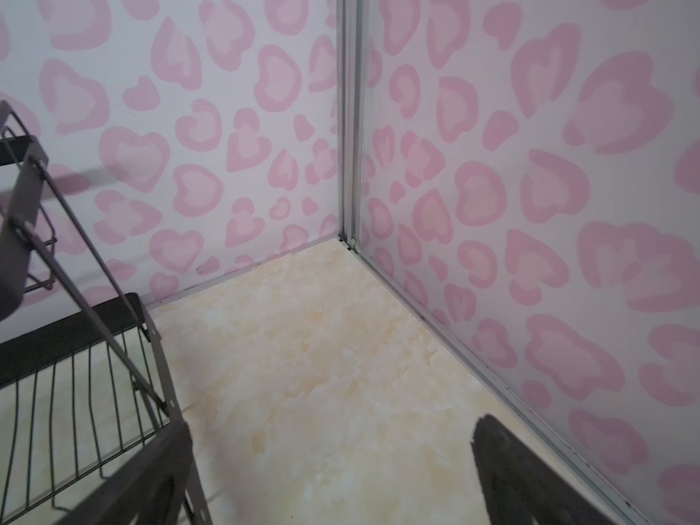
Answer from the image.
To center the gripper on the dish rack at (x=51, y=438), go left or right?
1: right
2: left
2
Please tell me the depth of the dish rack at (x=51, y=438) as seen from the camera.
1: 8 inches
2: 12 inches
2
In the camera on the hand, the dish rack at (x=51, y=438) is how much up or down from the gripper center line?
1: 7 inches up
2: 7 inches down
2
